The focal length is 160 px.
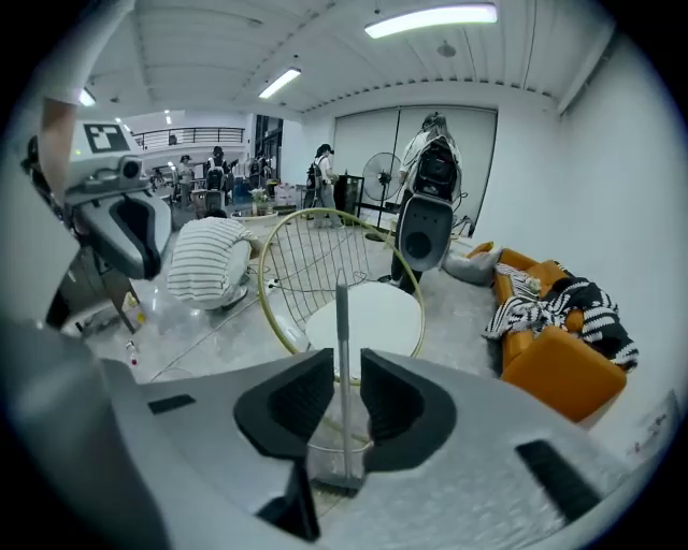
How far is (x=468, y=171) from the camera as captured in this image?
2.079 metres

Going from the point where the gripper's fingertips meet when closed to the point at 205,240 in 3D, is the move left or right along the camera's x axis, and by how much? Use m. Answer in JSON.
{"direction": "left", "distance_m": 0.845}

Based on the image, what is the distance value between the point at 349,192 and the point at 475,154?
2.416 metres

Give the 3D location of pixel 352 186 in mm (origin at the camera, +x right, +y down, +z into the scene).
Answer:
(141, -1670, 3116)

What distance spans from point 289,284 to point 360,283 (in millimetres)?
670

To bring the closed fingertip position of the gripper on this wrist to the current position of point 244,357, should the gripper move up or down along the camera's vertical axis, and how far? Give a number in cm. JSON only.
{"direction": "down", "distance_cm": 44.7}

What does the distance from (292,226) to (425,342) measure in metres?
3.115

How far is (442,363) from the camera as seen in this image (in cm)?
82.2

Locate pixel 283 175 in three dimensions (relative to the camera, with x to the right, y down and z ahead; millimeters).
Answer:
(-2227, -3330, 5193)

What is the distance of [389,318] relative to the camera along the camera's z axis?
51.1 centimetres

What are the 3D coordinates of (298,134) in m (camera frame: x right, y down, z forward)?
(-1.459, -4.157, 4.128)

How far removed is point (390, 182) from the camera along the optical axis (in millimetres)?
2532

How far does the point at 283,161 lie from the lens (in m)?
4.998

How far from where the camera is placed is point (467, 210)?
2310mm

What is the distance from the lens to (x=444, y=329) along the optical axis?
3.540 ft

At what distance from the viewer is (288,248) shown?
212.3cm

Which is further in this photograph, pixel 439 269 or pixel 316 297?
pixel 439 269

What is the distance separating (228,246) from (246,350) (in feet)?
2.188

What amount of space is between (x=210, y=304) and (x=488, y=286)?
9.277 ft

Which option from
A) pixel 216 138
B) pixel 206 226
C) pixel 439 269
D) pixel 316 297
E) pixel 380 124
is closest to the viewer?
pixel 206 226

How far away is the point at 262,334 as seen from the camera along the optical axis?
91.8 centimetres

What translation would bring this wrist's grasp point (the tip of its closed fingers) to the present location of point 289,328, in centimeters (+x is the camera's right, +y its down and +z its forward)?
(-35.5, 34.1, 88.8)

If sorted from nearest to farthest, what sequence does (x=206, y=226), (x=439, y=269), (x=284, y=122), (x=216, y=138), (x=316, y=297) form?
(x=206, y=226) < (x=316, y=297) < (x=439, y=269) < (x=284, y=122) < (x=216, y=138)

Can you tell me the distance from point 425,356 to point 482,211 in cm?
246.9

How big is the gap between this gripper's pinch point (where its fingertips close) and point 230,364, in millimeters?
976

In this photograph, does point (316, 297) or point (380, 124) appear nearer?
point (316, 297)

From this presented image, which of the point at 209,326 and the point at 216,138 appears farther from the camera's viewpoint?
the point at 216,138
